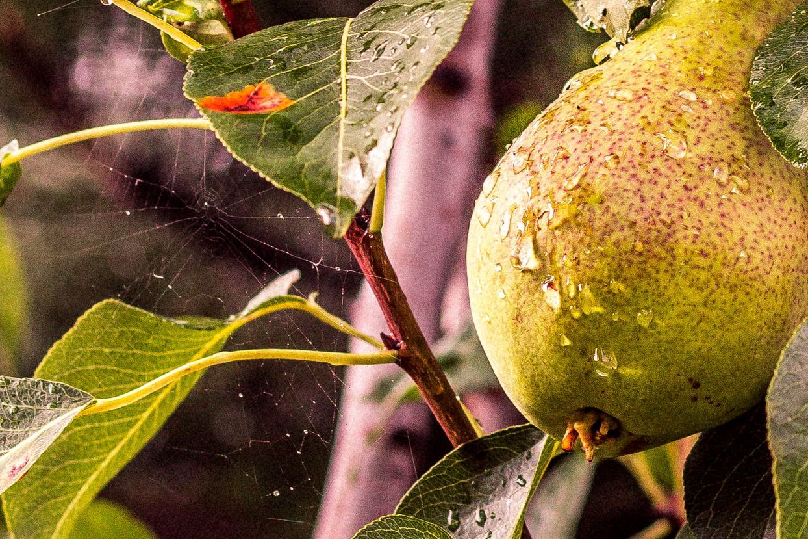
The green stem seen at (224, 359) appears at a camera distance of 0.305 m.
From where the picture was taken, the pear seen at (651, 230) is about 0.257 m away.
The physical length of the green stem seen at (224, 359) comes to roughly 0.066 m.
